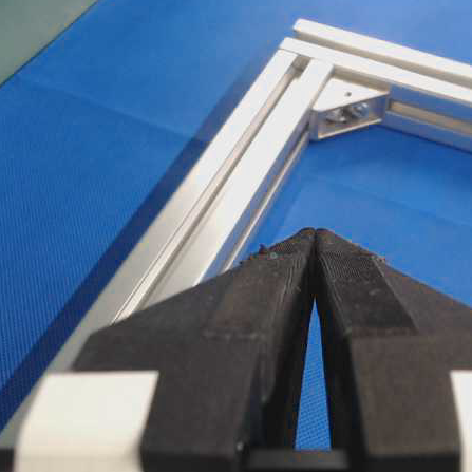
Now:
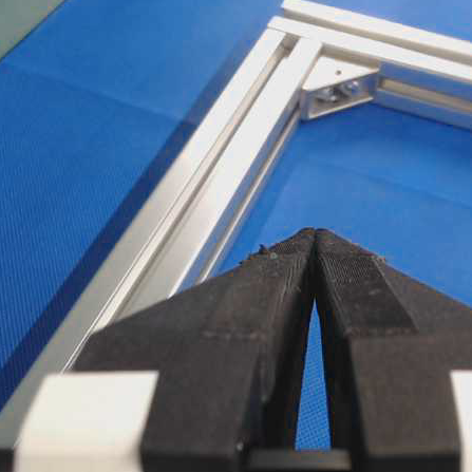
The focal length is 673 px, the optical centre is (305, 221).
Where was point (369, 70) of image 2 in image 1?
[378, 92]
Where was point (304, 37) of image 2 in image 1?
[315, 59]
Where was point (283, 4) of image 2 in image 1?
[295, 26]
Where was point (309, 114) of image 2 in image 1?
[318, 134]
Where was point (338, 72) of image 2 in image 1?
[348, 94]
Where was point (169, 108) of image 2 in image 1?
[180, 125]
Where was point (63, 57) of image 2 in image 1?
[77, 72]
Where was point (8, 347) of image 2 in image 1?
[15, 359]
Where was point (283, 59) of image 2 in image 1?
[294, 80]
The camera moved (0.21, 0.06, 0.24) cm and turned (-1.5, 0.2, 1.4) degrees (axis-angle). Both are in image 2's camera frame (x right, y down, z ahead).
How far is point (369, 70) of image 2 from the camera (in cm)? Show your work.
In image 1: (378, 92)
Lens distortion: small
Corrected for the turn = (378, 92) rotated by (1.5, -0.2, -1.4) degrees = (373, 72)
Disparity in x = 373 - 369 = 4 px, too small to triangulate
Estimated depth ≈ 31.9 cm
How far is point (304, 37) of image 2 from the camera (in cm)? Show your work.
In image 1: (315, 59)
Lens distortion: small
Corrected for the turn = (315, 59) rotated by (1.5, -0.2, -1.4) degrees = (309, 40)
Disparity in x = 309 - 304 = 5 px, too small to triangulate
Estimated depth ≈ 32.6 cm
